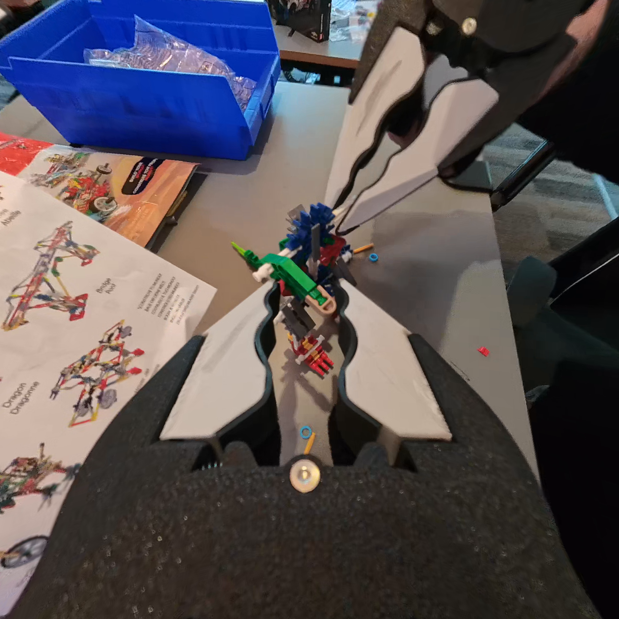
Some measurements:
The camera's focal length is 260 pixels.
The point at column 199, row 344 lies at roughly 3.5 inches from the camera.
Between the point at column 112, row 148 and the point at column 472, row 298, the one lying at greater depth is the point at column 112, row 148.
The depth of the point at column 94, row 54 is 14.1 inches.
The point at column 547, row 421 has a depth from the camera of 10.3 inches.
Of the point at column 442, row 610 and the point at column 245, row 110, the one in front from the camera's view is the point at column 442, row 610.
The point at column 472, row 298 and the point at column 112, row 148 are 20.5 inches apart.
